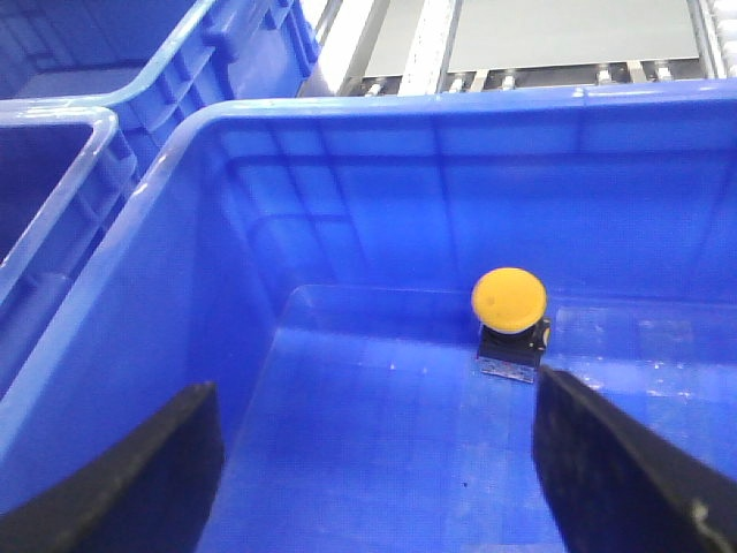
Query: Suppose someone nudged the yellow button at (508, 298) closer to the gripper. In the camera's view, would it shift left or right?
a) right b) left
Result: b
Query: If a hand at the photo's centre retreats from the yellow button at (508, 298), does it go right or left?
a) left b) right
Result: a
